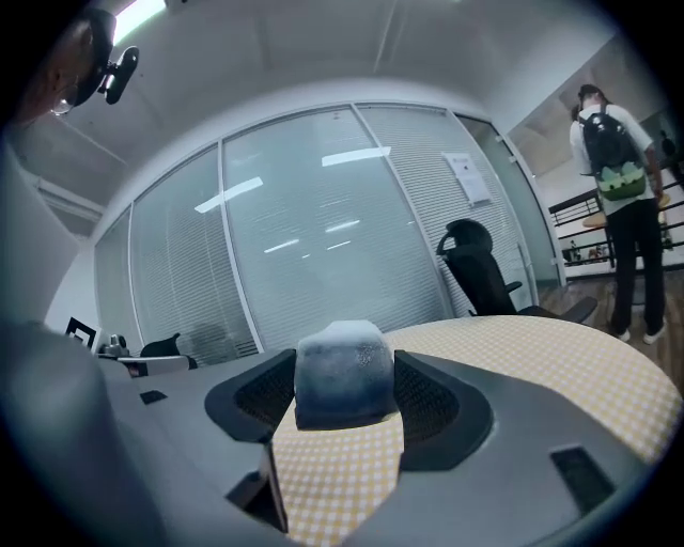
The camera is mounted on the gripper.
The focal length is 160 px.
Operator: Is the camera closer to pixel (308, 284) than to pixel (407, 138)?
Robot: yes
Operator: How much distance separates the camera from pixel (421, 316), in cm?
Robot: Roughly 84.4cm.
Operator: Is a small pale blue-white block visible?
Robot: yes
